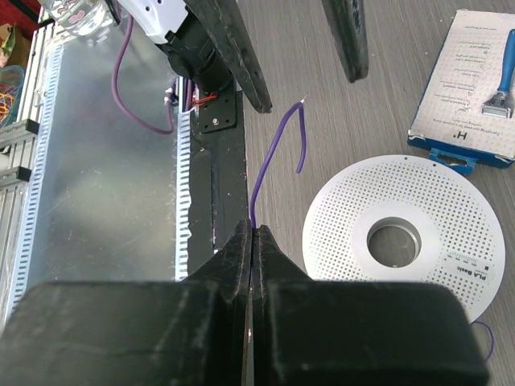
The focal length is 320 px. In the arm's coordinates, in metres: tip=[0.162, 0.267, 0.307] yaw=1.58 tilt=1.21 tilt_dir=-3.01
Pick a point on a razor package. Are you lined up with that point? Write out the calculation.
Razor package: at (479, 81)
Spot straight below the gripper: (322, 268)
Error right in the image ≈ 0.200 m
Error up in the image ≈ 0.218 m
Image right, in the arm's axes = (cos(yaw), sin(yaw)) = (cos(1.58), sin(1.58)) = (-0.009, 1.000)
Image up, in the arm's axes = (-sin(yaw), cos(yaw)) = (-1.000, -0.009)
Move = error right · image right + error up · image up = 0.200 · (-0.009, 1.000) + 0.218 · (-1.000, -0.009) = (-0.220, 0.198) m
Goal = tip + move = (0.162, 0.267) + (-0.220, 0.198) = (-0.058, 0.465) m
Length of the move = √((-0.220)² + 0.198²) = 0.296 m
Lined up (within 0.02 m)? 0.296 ≥ 0.02, so no
